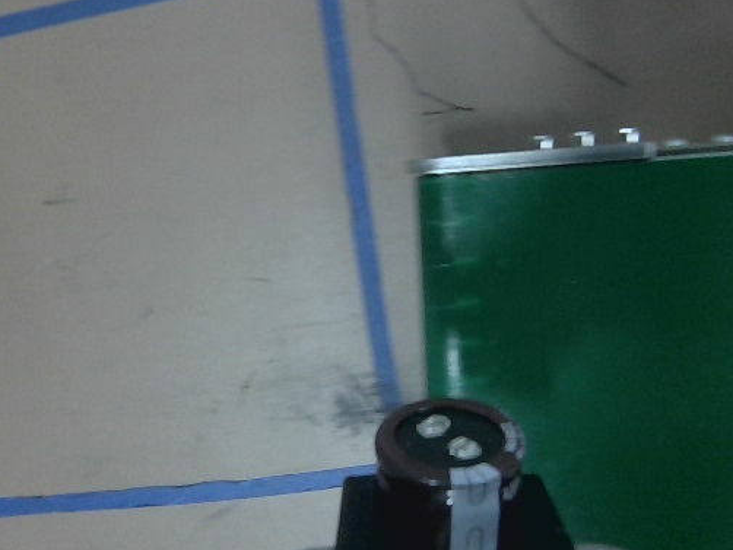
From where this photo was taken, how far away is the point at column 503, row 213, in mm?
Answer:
239 mm
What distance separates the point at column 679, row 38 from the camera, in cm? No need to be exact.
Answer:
28 cm
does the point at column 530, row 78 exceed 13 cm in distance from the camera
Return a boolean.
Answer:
True
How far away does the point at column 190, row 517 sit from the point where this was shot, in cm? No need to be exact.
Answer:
36 cm
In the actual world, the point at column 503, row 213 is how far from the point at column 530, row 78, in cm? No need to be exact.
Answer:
9 cm
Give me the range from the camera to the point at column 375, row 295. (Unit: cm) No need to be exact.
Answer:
32 cm
